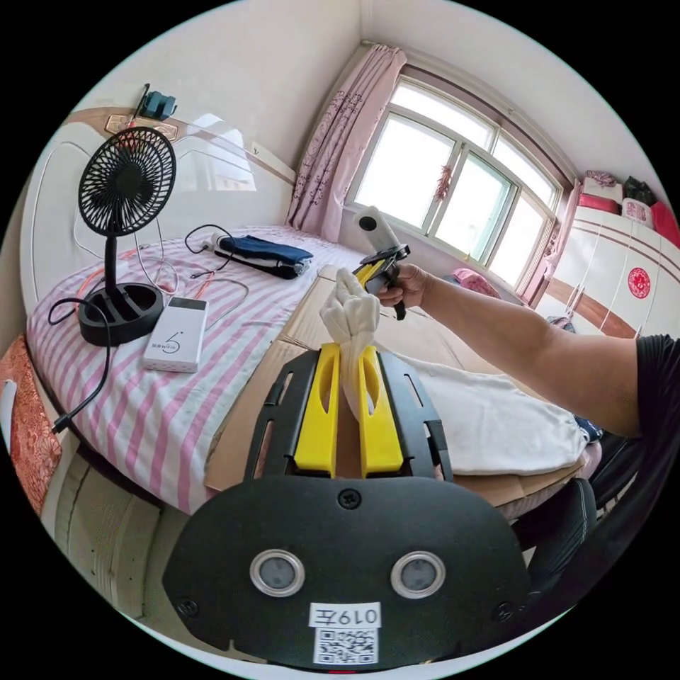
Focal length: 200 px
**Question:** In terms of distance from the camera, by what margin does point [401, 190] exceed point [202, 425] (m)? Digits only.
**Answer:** 2.29

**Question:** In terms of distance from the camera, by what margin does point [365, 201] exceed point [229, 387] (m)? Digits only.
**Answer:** 2.32

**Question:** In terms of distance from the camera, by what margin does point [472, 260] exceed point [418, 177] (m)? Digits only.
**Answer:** 0.55

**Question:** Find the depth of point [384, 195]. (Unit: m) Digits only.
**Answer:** 2.60

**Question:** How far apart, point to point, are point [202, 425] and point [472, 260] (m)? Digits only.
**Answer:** 4.03

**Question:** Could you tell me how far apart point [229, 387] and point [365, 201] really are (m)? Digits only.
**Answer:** 3.34

